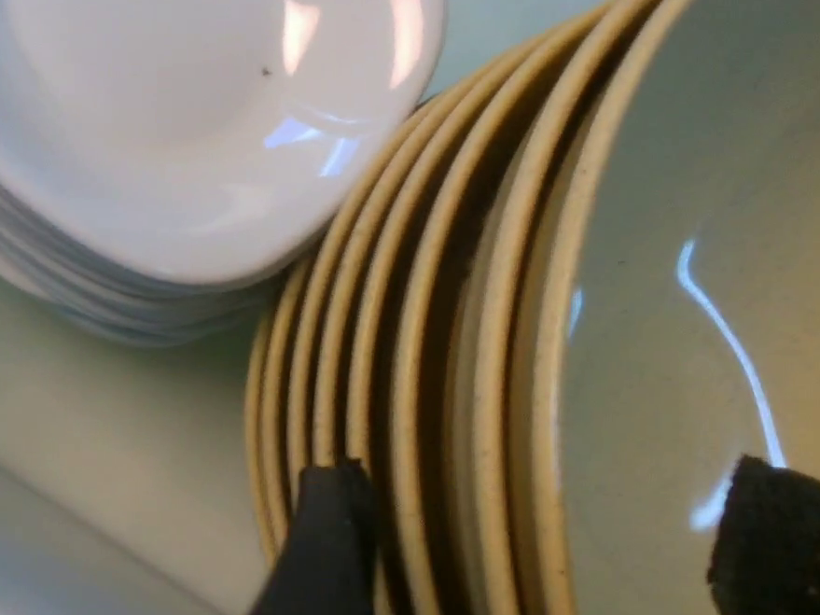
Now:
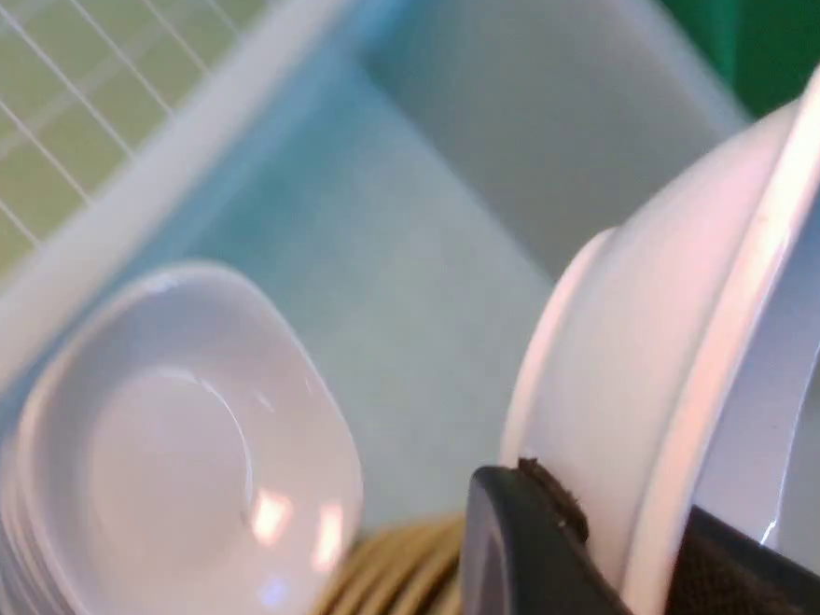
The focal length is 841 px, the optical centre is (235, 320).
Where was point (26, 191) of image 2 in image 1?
out of view
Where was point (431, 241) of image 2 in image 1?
out of view
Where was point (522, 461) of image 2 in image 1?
on the gripper
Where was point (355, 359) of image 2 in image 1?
out of view
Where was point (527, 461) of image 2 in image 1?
on the gripper
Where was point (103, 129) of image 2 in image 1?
out of view
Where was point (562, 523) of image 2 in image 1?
on the gripper
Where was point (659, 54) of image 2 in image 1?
out of view
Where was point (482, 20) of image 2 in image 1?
out of view
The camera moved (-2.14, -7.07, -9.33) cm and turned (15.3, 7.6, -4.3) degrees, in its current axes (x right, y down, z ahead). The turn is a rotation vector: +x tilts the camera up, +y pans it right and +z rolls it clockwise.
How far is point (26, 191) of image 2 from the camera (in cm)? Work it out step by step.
In image 1: out of view, so can't triangulate
Depth ≈ 43.0 cm
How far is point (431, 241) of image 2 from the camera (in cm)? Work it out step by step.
In image 1: out of view, so can't triangulate
Depth ≈ 53.5 cm
